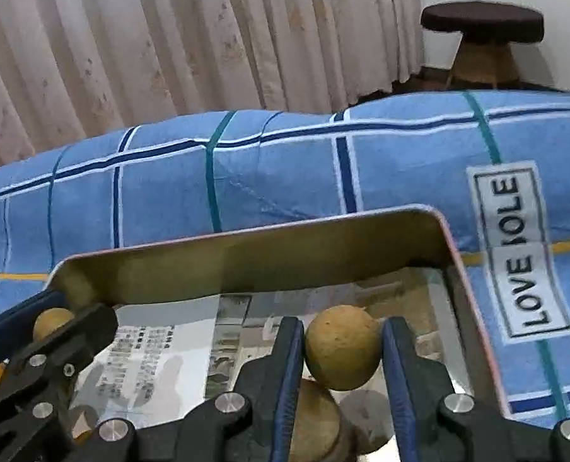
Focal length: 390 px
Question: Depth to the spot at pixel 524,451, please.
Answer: Approximately 5.8 centimetres.

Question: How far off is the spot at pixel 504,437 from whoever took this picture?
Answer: Somewhere near 5.8 centimetres.

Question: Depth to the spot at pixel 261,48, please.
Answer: Depth: 128.8 centimetres.

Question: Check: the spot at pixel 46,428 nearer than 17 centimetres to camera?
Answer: yes

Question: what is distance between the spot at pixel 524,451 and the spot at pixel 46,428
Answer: About 11.1 centimetres.

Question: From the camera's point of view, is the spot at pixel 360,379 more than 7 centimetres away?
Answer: yes

